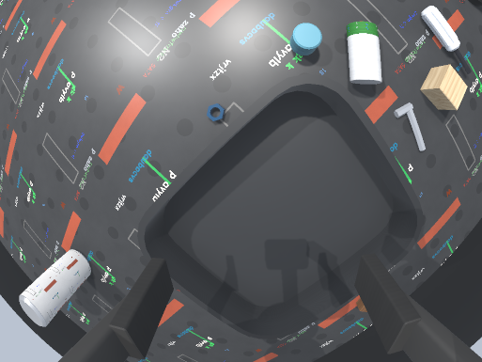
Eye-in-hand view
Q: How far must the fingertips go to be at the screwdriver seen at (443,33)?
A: 12.6 in in a straight line.
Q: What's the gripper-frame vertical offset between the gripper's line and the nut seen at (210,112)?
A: I'd say 2.9 in up.
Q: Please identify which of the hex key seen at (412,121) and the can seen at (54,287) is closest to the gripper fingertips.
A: The hex key is nearer.
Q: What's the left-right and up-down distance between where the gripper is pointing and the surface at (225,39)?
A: 1.4 in to the left and 5.9 in up should do it.
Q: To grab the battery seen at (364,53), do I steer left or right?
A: Pretty sure it's right.
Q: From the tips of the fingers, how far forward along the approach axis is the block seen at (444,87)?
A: Estimated 4.7 in.
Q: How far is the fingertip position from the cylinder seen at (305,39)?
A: About 7.7 in straight-line.
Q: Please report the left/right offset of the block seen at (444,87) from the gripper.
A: Something like 7.7 in to the right.
